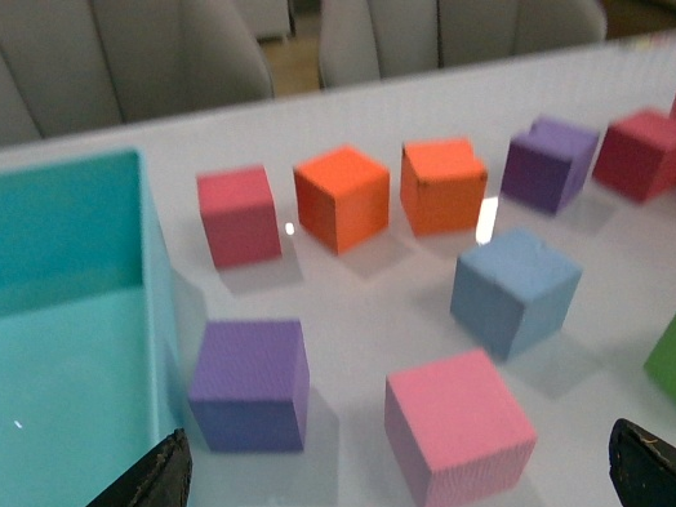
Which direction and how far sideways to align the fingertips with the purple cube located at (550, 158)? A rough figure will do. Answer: It's 18 centimetres to the right.
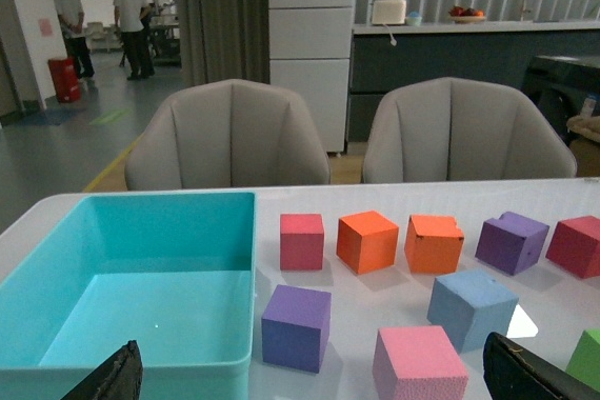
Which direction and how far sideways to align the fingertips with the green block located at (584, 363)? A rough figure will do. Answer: It's 29 centimetres to the right.
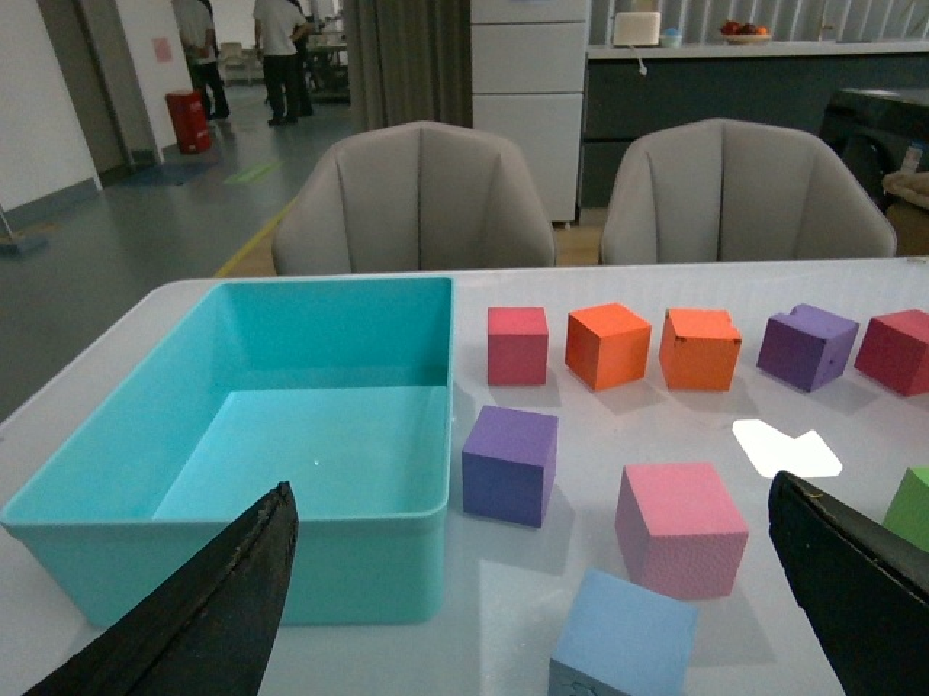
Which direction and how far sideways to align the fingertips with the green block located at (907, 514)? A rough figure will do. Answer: It's 29 centimetres to the right.
